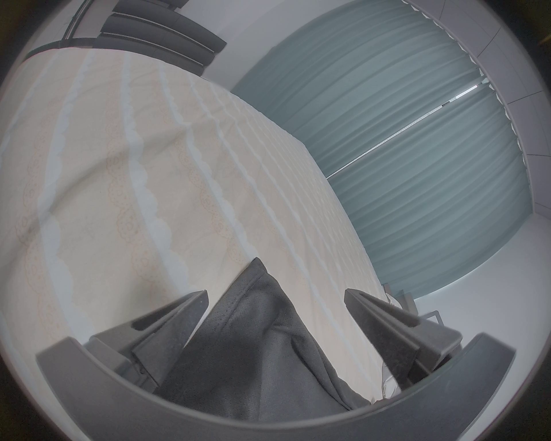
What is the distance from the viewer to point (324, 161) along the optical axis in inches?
50.92

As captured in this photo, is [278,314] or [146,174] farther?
[278,314]

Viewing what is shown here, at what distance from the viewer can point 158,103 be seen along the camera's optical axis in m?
0.139

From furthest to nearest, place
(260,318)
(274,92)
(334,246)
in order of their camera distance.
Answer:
1. (274,92)
2. (334,246)
3. (260,318)

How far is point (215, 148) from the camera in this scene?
7.63 inches

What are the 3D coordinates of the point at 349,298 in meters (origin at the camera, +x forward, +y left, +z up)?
(0.086, -0.050, -0.052)

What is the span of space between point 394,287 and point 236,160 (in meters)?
1.924

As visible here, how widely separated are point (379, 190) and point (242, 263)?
4.652ft

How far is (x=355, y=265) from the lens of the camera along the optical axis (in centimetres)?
52.6

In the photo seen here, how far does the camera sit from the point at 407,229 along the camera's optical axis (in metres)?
1.096

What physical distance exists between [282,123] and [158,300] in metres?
1.661

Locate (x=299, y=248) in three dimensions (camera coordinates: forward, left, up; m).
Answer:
(0.241, -0.040, -0.046)

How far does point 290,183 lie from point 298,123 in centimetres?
128.9

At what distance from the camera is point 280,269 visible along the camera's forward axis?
0.595ft

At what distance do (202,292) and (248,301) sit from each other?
4.8 cm

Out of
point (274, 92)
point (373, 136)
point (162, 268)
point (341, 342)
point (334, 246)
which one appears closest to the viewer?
point (162, 268)

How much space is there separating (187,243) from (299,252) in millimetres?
171

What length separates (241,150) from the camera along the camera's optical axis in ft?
0.818

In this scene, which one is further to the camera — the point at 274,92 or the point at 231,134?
the point at 274,92

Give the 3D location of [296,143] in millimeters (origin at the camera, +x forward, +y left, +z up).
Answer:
(791, -119, 437)

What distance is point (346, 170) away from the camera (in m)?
1.230

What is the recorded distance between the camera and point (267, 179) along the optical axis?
27.4cm

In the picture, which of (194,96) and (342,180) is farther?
(342,180)
